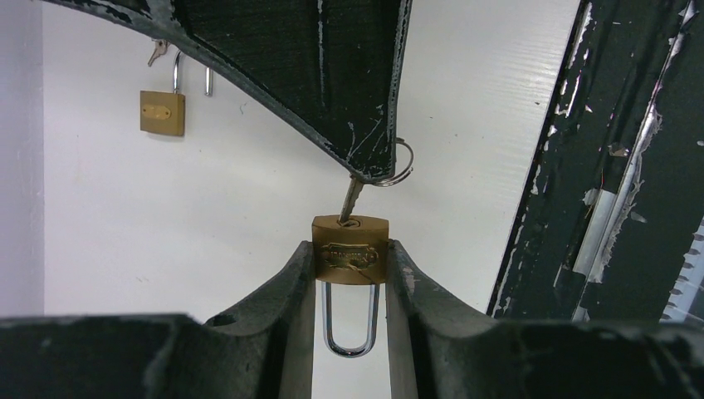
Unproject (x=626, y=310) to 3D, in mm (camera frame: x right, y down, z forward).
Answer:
(211, 86, 279)

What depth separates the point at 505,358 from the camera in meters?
0.033

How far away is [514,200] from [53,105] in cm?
66.9

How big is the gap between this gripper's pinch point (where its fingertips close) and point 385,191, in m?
0.206

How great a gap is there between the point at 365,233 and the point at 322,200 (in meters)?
0.251

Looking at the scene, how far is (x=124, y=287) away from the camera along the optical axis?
0.538 meters

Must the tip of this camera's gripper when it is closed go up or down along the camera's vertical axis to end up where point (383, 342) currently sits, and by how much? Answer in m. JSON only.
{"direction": "down", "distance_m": 0.130}

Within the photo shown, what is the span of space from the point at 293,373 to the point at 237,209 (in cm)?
38.2

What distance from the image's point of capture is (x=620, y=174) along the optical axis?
272 millimetres

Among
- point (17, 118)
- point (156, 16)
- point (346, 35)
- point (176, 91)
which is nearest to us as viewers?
point (156, 16)

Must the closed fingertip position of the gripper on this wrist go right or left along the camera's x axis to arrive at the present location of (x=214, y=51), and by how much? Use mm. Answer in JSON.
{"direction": "left", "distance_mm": 34}

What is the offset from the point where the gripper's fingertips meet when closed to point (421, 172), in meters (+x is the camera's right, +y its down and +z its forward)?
(0.061, -0.045, 0.186)

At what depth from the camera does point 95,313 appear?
0.576 meters

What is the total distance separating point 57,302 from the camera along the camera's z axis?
2.034 feet

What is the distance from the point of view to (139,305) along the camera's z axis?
53.1 centimetres

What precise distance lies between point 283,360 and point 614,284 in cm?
30.9

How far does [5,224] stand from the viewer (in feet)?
1.884

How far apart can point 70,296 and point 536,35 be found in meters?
0.764

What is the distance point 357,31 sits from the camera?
0.101 m

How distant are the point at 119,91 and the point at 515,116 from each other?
0.501 meters

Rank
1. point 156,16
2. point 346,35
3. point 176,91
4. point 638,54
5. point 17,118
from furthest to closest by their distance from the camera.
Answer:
point 17,118 → point 176,91 → point 638,54 → point 346,35 → point 156,16

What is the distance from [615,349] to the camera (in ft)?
0.104

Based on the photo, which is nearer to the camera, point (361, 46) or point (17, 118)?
point (361, 46)

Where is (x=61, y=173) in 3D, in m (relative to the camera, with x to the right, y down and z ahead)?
(-0.471, -0.043, 0.565)

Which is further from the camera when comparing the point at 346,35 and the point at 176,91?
the point at 176,91

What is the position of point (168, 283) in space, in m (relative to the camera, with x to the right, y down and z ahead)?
(-0.265, 0.116, 0.498)

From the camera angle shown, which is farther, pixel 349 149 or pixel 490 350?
pixel 349 149
